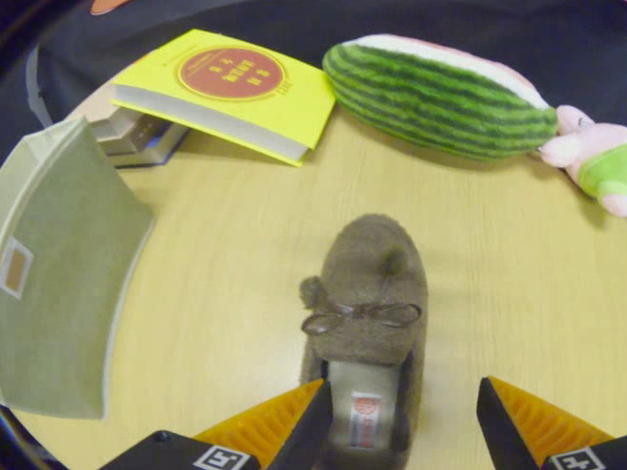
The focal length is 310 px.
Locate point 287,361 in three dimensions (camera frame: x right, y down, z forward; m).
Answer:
(-0.027, 0.114, 0.229)

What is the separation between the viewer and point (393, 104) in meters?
0.296

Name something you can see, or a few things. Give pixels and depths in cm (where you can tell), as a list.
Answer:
- wooden table (550, 296): 22.7 cm
- watermelon-slice plush (440, 96): 25.8 cm
- pink plush toy (613, 164): 21.5 cm
- brown fuzzy shoe (365, 316): 16.3 cm
- yellow book (228, 91): 30.7 cm
- grey-green fabric storage box (53, 277)

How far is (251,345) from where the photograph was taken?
239mm

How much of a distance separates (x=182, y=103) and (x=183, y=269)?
199 millimetres

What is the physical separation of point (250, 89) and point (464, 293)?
1.133ft

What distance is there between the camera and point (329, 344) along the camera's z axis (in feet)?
0.514

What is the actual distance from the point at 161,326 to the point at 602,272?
47.6 cm

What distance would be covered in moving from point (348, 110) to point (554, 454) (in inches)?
16.22

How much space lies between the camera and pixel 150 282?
0.926ft

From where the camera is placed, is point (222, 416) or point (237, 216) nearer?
point (222, 416)

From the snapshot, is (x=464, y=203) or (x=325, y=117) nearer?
(x=464, y=203)

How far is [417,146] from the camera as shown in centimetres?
35.4

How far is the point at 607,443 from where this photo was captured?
36 mm

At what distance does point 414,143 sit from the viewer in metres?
0.337

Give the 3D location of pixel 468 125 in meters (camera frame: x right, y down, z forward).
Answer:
(0.149, -0.135, 0.269)

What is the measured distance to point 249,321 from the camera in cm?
25.1

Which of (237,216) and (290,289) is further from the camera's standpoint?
(237,216)
